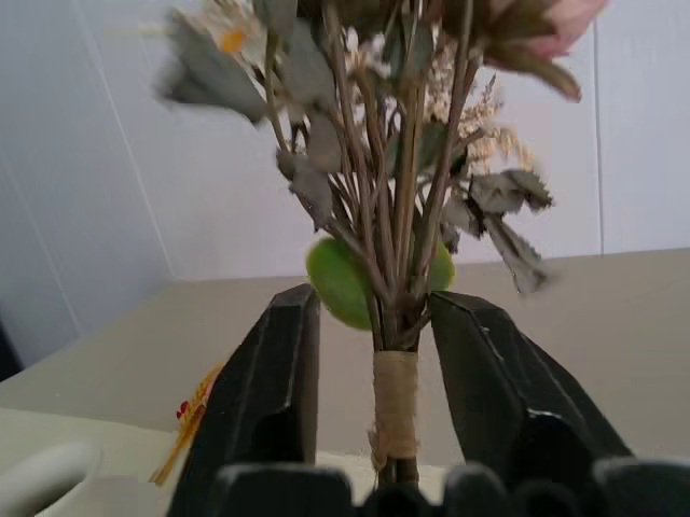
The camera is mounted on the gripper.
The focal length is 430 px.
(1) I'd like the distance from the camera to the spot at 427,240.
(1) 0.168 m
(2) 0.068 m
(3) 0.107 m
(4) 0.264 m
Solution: 3
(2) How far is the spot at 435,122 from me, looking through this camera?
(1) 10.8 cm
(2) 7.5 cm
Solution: 1
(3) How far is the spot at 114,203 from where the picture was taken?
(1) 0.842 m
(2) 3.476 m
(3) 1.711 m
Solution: 1
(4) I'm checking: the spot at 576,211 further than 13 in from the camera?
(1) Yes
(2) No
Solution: 1
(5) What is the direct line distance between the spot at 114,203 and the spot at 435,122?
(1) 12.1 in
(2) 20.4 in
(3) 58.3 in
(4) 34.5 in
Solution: 4
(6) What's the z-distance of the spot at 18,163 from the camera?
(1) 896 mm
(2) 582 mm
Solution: 1
